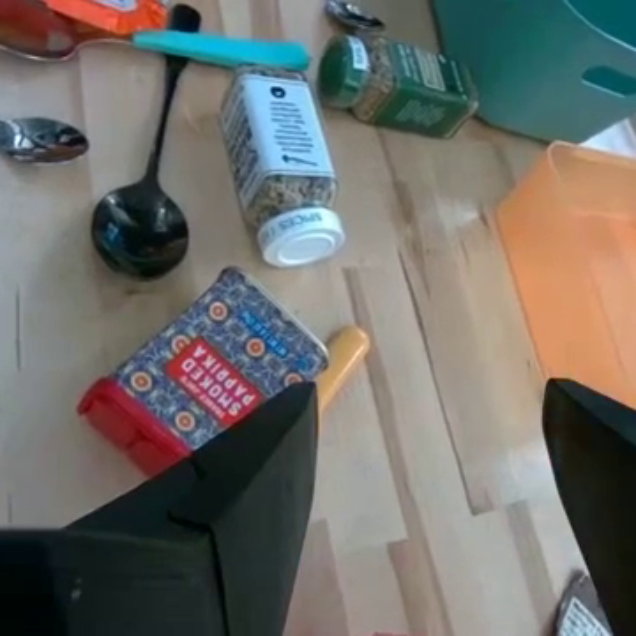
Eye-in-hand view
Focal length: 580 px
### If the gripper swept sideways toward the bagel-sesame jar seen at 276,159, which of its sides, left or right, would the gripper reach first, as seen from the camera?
Right

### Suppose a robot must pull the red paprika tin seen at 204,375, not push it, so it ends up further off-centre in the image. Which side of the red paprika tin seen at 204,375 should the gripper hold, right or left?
Left

